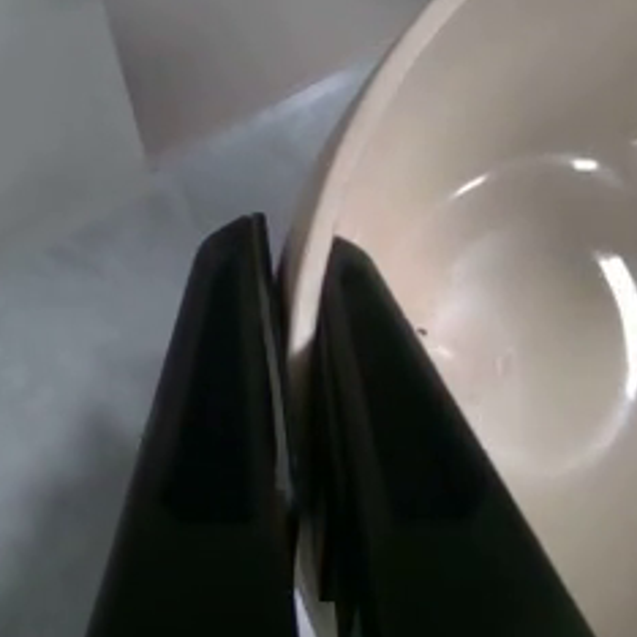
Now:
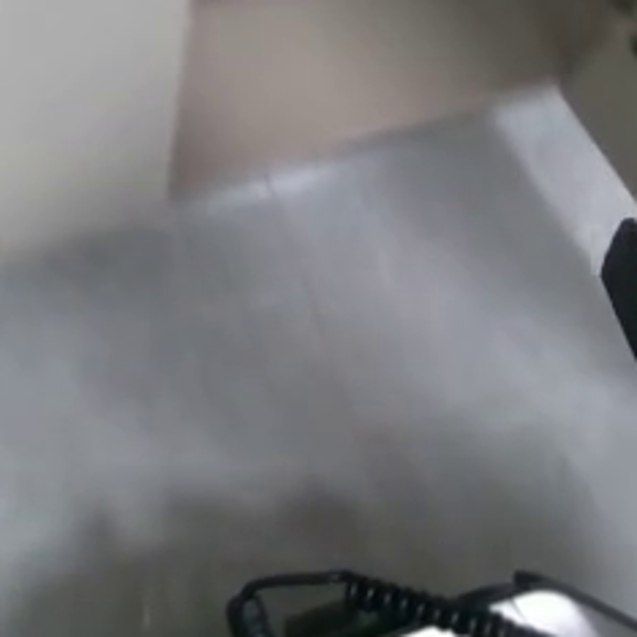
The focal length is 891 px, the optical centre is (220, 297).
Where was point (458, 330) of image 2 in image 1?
hidden
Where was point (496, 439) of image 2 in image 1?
hidden
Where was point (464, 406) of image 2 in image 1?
hidden
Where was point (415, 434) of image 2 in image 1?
hidden
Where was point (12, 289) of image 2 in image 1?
[7, 285]
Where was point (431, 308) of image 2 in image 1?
hidden
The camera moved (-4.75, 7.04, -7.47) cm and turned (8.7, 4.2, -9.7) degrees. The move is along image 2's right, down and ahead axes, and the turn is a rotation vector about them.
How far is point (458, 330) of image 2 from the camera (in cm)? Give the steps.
Match in image 1: hidden, so can't triangulate
Estimated depth ≈ 83.5 cm
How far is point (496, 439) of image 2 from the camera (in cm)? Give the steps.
Match in image 1: hidden, so can't triangulate
Estimated depth ≈ 81.7 cm
